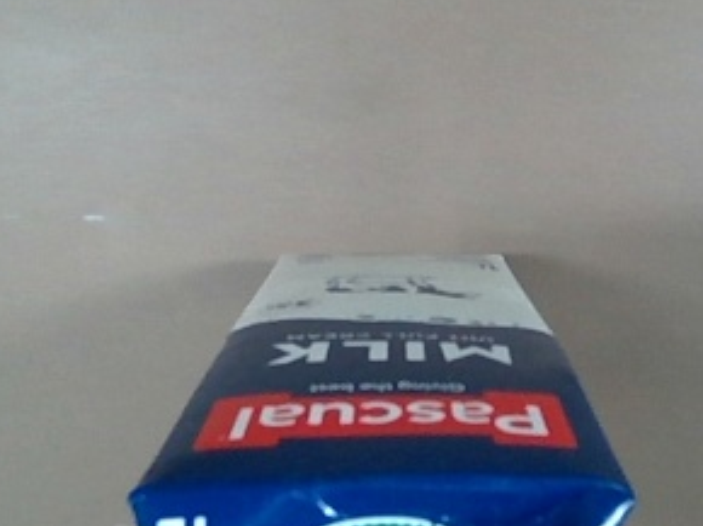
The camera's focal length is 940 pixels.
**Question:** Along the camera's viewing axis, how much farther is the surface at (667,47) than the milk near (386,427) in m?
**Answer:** 0.199 meters

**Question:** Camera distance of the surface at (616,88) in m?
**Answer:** 0.346 meters

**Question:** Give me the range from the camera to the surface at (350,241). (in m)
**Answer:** 0.358 meters

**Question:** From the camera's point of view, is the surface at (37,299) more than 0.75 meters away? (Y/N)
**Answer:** N

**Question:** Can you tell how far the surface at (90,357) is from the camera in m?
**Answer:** 0.368 meters

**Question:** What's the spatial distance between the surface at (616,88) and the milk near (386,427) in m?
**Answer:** 0.241 meters

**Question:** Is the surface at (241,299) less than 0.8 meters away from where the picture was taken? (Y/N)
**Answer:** Y

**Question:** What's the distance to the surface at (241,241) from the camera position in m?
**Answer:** 0.360 meters

